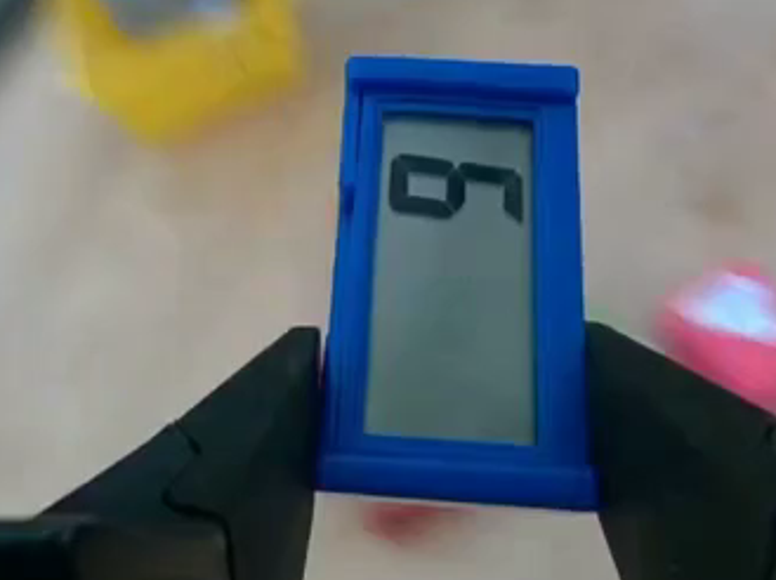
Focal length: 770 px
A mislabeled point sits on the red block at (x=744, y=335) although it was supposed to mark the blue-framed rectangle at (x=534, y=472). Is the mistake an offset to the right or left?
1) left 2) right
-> 2
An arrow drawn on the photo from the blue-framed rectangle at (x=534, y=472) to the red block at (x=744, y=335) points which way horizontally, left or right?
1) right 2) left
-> 1
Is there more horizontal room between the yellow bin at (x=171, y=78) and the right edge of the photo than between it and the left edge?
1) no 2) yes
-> 2
